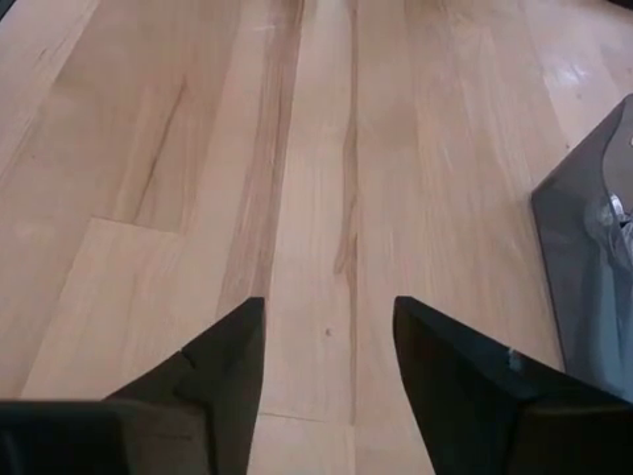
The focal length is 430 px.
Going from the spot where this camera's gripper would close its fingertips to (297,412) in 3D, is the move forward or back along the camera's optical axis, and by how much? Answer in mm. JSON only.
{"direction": "forward", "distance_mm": 81}

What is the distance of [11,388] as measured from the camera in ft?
0.518

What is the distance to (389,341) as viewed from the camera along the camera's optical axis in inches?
8.77

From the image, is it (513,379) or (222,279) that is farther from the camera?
(222,279)

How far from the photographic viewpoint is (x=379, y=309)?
23.0cm

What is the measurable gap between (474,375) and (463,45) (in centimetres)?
39.5

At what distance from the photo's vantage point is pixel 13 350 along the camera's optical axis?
165 mm

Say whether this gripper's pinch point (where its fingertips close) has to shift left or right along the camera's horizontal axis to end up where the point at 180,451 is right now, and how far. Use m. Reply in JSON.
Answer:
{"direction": "left", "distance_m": 0.018}

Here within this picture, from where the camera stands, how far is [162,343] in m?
0.185

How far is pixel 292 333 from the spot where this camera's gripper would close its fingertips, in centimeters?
10.3

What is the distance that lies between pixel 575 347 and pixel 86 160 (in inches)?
11.42

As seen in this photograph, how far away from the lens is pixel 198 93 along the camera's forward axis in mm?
265

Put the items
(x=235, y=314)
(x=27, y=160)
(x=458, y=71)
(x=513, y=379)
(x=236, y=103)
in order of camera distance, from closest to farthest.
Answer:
(x=513, y=379) → (x=235, y=314) → (x=27, y=160) → (x=236, y=103) → (x=458, y=71)

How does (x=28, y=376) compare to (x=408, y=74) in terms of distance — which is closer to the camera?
(x=28, y=376)

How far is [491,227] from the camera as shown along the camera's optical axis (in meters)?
0.290

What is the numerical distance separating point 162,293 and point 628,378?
0.823 ft

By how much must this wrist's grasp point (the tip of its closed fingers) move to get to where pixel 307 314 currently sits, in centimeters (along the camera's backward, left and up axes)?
(-10.5, 0.7, -2.0)

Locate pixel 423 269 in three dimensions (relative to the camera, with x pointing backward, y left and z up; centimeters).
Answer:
(-25.3, -6.2, -1.9)

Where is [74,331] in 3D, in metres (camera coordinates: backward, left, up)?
(-0.175, 0.103, -0.040)

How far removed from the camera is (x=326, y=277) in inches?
9.01

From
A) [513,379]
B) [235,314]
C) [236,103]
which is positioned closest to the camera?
[513,379]

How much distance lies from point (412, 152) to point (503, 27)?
0.772ft

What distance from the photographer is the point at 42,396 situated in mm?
160

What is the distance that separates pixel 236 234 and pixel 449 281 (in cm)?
12.6

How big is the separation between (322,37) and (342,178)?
0.138 meters

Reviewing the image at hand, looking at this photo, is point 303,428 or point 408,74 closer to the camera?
point 303,428

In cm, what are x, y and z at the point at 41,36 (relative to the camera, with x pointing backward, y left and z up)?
(-24.8, 16.7, 12.2)
